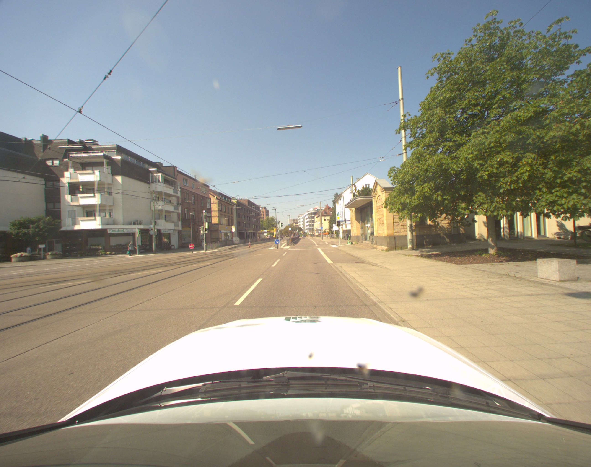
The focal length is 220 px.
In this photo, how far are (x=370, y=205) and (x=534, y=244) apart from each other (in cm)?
1066

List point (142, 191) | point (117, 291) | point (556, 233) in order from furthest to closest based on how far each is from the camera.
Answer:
1. point (142, 191)
2. point (556, 233)
3. point (117, 291)

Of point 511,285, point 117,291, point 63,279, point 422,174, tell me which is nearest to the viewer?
point 511,285

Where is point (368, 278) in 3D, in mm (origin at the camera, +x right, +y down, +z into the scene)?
(2238, 1493, 7217)

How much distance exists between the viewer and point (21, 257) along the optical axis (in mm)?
22235

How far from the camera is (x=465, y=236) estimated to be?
15542 mm

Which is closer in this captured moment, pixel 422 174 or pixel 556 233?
pixel 422 174

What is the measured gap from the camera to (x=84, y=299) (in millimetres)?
6243

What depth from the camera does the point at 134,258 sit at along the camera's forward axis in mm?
22781

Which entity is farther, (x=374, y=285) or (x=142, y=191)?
(x=142, y=191)

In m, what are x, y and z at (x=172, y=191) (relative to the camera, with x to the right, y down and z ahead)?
(-20.87, -6.52, 36.27)

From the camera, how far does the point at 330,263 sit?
11.8 meters

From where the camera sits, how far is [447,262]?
9556 mm

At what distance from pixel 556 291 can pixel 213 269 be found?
1179 cm

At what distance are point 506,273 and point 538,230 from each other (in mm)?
17323

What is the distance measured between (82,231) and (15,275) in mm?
18993

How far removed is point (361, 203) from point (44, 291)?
20.1 meters

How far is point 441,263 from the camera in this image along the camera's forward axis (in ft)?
29.5

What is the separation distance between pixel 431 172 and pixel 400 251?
674 cm

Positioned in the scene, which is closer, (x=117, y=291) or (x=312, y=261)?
(x=117, y=291)

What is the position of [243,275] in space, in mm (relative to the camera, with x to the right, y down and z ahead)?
(-2224, 1699, 8795)

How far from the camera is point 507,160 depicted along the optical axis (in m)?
7.27

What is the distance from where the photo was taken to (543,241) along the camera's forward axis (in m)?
14.7
